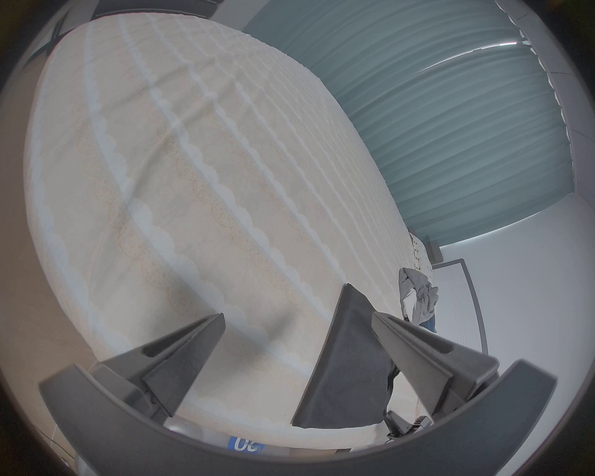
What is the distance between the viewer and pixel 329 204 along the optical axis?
301 millimetres

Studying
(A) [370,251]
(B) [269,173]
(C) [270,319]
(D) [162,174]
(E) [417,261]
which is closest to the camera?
(D) [162,174]

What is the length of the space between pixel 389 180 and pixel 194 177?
65.64 inches

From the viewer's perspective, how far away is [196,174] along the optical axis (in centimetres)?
13.4

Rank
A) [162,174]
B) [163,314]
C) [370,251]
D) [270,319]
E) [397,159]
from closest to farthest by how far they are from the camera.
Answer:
1. [163,314]
2. [162,174]
3. [270,319]
4. [370,251]
5. [397,159]

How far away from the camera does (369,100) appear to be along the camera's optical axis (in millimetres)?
1049

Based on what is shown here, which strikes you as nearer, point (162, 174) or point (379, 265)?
point (162, 174)

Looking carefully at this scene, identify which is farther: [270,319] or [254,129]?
[254,129]

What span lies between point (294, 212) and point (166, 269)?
165 millimetres

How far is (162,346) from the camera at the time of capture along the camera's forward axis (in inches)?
1.88

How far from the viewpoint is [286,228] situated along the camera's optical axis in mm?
202

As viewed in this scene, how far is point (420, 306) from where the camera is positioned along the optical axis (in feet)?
1.558

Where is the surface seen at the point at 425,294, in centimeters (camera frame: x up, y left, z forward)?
(-22.7, -51.7, 51.7)

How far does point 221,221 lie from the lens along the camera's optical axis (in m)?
0.142

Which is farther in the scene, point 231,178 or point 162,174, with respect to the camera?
point 231,178

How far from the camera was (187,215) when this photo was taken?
0.120 meters

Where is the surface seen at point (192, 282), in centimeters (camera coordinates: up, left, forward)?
(-3.5, 8.0, 10.9)

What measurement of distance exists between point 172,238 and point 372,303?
0.371 metres

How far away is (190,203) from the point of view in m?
0.124

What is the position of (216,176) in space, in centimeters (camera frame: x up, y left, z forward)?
(6.4, 8.2, 15.0)

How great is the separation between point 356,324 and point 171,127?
14.10 inches

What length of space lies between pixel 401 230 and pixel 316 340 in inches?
42.08

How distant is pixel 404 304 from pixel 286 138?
2.078 feet
